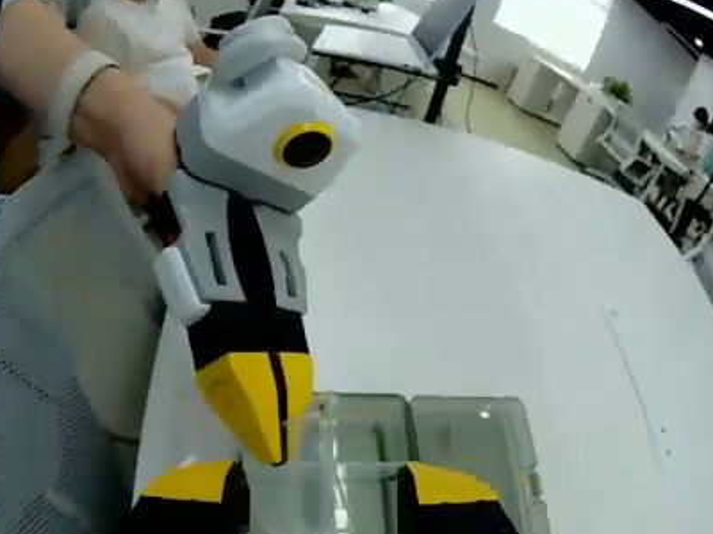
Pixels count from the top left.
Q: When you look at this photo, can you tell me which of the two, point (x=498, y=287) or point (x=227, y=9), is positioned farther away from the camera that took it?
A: Point (x=227, y=9).
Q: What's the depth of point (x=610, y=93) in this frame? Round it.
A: Approximately 115 inches.
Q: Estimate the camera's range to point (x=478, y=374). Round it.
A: Approximately 14 inches.
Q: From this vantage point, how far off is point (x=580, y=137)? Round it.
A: Approximately 117 inches.
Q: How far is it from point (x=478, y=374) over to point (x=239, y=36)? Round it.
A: Approximately 13 inches.
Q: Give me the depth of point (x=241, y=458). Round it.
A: Approximately 9 inches.
